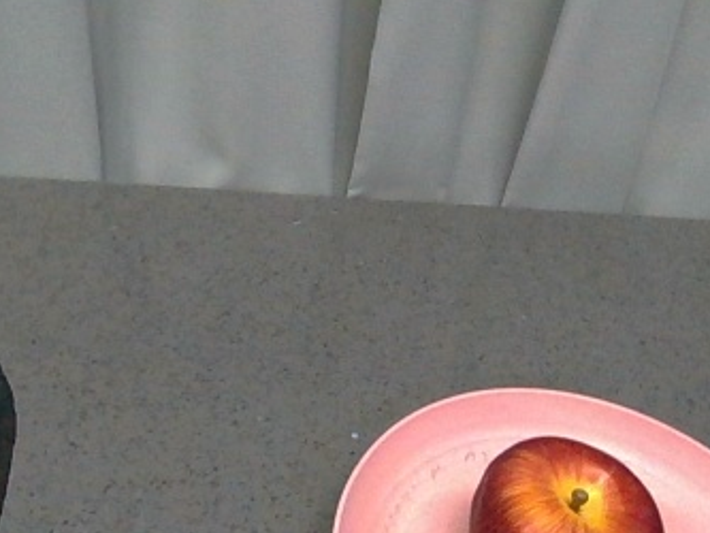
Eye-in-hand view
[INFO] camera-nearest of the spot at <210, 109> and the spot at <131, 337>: spot at <131, 337>
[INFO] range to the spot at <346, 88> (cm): 65.7
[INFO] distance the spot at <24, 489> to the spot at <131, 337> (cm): 12.8
